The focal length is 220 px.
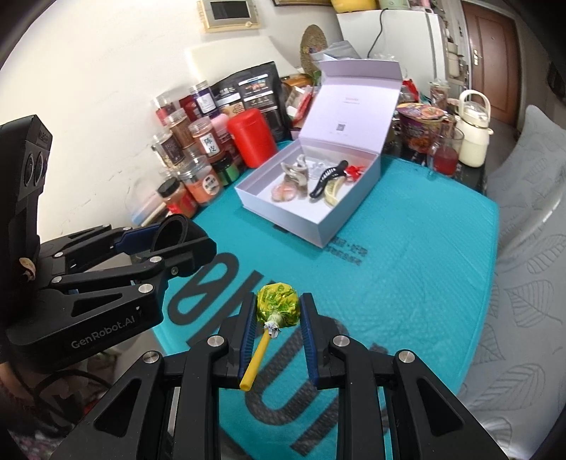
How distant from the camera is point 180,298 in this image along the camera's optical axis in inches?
14.78

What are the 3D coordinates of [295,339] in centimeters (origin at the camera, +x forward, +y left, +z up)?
(27.7, -2.4, -13.4)

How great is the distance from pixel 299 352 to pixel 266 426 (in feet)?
0.38

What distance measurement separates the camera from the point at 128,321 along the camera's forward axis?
71mm

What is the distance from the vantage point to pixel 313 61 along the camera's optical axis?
0.59m

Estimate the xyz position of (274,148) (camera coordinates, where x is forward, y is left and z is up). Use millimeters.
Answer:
(570, 11, 261)

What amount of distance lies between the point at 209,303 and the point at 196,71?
2.206 ft

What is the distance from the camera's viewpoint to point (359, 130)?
0.41 meters

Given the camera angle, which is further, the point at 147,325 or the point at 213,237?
the point at 213,237

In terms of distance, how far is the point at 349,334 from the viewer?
0.854ft

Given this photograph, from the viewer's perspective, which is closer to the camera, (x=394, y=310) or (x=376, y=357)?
(x=376, y=357)

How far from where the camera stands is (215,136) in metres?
0.49

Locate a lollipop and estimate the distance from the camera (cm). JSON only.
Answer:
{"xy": [278, 302], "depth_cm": 10.5}

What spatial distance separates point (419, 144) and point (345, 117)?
0.21m

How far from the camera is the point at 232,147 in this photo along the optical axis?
58.1 cm

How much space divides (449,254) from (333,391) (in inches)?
10.52

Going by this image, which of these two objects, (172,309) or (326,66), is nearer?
(172,309)

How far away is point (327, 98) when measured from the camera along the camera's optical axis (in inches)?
18.42
